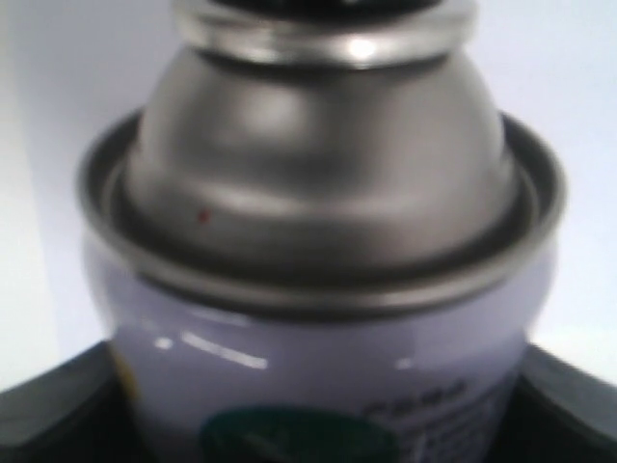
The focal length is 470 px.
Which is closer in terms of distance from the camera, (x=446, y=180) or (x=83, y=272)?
(x=83, y=272)

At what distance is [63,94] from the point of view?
0.471 ft

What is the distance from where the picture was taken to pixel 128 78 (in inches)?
5.73

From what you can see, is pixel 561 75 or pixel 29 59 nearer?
pixel 29 59

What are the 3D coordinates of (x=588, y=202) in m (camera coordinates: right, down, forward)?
(0.109, -0.004, 0.185)

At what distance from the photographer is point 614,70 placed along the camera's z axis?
0.569ft

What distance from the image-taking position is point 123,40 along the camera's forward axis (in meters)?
0.143

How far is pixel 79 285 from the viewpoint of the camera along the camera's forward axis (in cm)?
15.8

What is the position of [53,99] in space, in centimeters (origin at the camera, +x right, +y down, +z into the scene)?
(-7.6, -3.3, 14.3)

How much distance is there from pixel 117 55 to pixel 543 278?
17.4 cm

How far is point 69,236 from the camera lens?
0.154 meters

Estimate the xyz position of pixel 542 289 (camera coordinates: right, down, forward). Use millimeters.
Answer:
(94, 31, 191)

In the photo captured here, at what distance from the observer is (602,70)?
17.2 cm

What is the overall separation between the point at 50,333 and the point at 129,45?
98mm

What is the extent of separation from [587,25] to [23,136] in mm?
189

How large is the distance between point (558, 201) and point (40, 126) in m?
0.182

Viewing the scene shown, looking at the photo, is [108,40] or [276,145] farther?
[276,145]

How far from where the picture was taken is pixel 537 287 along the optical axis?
0.625 feet

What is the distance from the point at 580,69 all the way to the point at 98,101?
0.164 m

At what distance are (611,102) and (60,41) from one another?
7.39 inches

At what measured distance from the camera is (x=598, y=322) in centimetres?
20.1
